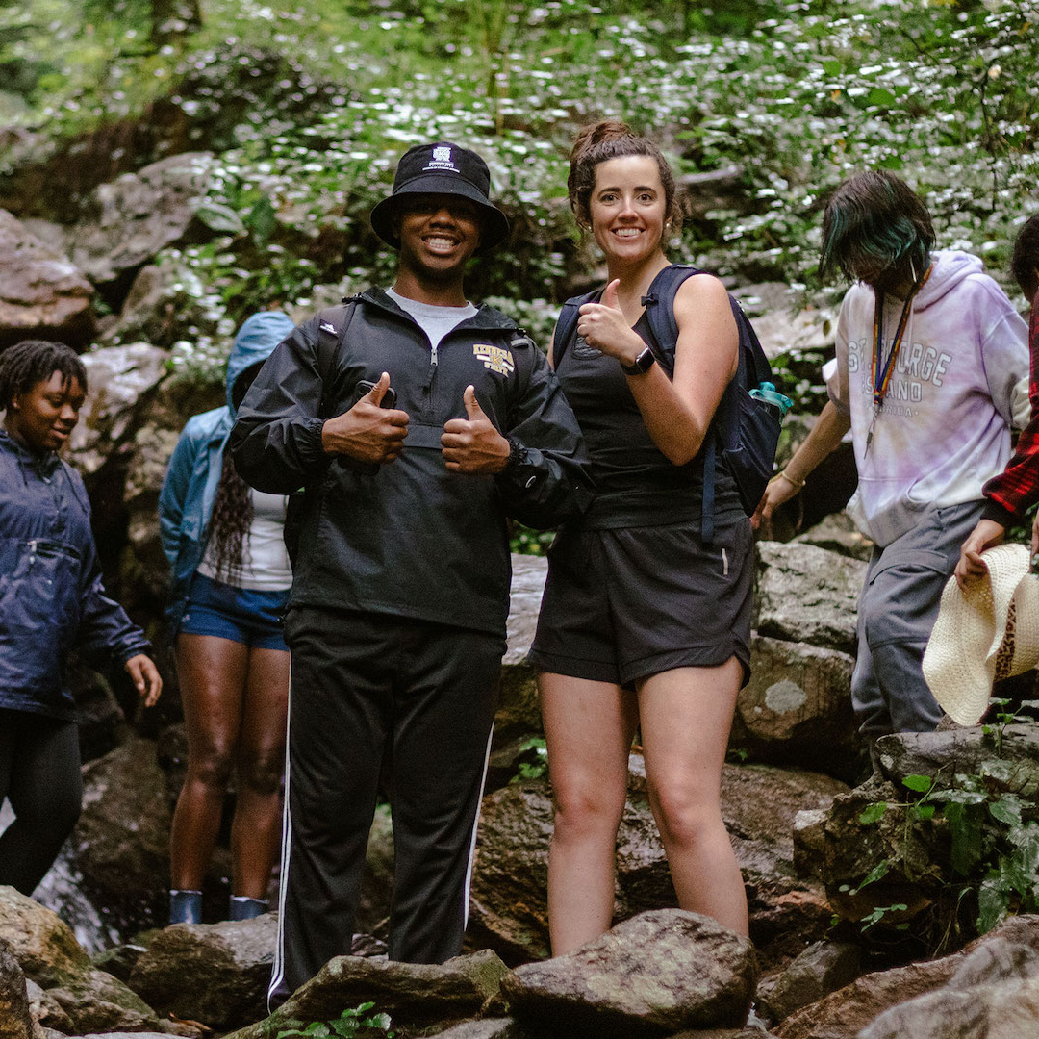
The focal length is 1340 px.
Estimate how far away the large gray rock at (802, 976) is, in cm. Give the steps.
Endpoints: (757, 1004), (858, 949)
Actual size ≈ 31.5 cm
Size in pixels = sqrt((858 - 757)^2 + (1004 - 949)^2) = 115 px
Depth = focal length * actual size / size in pixels = 1340 * 31.5 / 115 = 367.0 cm
